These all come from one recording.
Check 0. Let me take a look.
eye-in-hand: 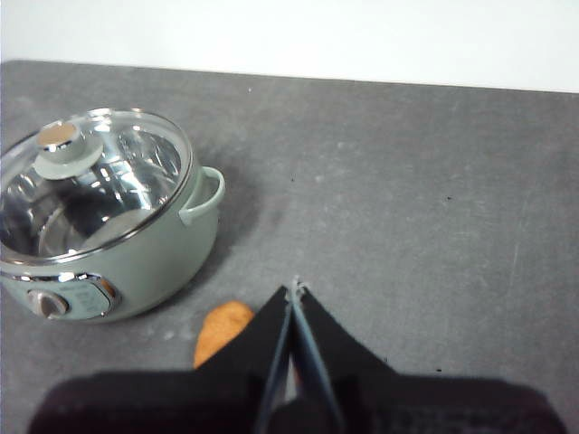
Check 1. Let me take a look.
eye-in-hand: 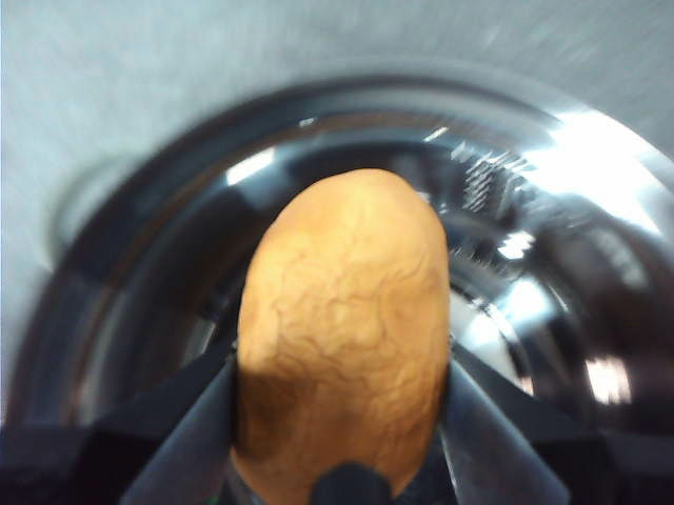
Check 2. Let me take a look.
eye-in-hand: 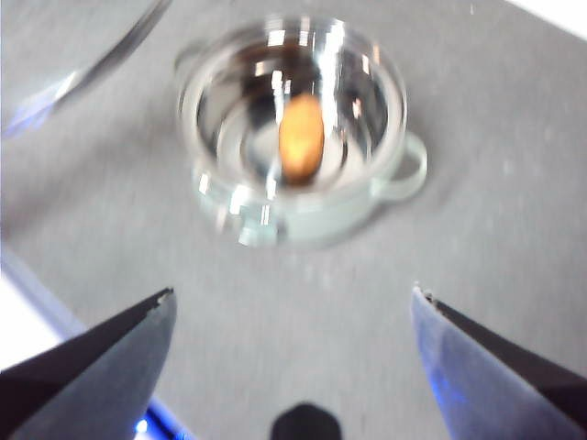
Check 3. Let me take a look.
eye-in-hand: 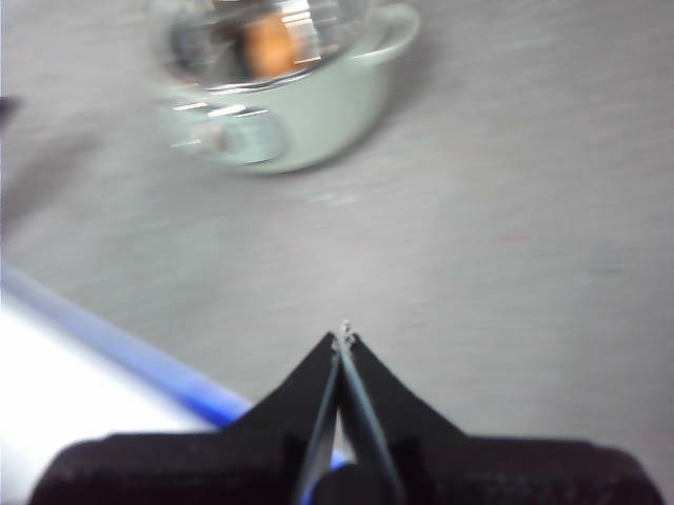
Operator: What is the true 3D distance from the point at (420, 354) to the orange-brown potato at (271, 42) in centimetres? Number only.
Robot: 34.6
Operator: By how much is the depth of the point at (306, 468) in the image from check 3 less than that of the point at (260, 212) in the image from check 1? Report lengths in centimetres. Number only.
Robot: 12.4
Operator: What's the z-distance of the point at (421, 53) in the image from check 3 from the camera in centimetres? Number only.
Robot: 59.6
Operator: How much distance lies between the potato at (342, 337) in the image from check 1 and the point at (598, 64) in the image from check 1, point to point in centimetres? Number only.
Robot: 30.2
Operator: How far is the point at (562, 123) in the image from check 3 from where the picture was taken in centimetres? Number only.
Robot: 52.0
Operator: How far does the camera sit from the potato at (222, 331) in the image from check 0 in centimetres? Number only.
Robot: 40.1
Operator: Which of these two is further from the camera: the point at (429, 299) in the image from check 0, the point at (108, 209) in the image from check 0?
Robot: point at (108, 209) in the image from check 0
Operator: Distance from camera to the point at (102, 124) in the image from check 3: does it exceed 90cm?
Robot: No
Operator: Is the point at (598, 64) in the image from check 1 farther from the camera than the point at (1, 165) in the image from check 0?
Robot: No
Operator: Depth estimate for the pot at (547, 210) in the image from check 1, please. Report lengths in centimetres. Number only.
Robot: 17.4
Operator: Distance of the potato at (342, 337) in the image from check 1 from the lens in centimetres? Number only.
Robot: 9.2
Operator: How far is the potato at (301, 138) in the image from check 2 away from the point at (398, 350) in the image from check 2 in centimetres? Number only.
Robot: 25.9
